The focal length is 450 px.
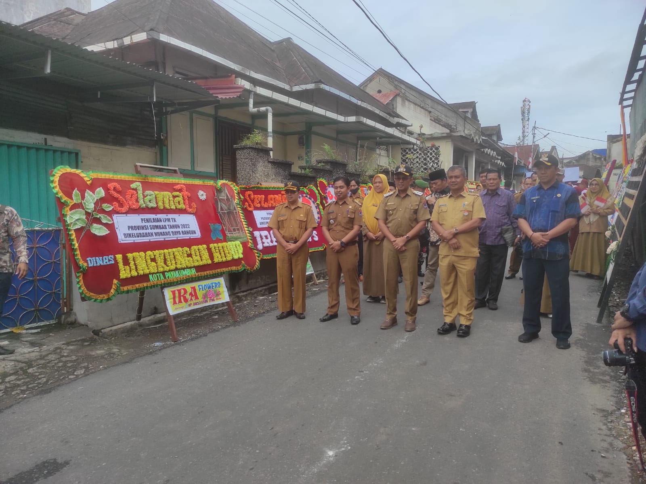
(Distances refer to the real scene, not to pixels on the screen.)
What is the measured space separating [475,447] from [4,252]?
4785mm

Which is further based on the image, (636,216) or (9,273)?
(636,216)

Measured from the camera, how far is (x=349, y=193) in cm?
723

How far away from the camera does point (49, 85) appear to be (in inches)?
320

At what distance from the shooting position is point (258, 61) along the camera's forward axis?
13297 millimetres

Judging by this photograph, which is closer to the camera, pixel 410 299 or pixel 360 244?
pixel 410 299

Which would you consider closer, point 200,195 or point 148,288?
point 148,288

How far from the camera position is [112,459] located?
2775 mm

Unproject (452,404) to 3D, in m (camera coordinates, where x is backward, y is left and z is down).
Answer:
(-3.33, -0.96, 1.21)

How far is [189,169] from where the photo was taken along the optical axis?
1105 centimetres

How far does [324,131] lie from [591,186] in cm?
907

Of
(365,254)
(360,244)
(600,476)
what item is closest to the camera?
(600,476)

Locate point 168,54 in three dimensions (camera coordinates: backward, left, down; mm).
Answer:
(-9953, 3436, -4160)

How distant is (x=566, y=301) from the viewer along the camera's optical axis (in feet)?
14.6

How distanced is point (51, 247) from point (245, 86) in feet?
19.9

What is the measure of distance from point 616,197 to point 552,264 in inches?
217

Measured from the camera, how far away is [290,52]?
16.5 metres

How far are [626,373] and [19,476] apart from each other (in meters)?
3.53

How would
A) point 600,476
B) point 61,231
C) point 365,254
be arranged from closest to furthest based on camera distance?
point 600,476
point 61,231
point 365,254

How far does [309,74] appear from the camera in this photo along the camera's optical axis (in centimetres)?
1458

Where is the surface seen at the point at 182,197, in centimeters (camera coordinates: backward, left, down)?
(-595, 186, -59)

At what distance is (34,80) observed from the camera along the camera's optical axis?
25.8 feet

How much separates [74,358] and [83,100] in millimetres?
6117
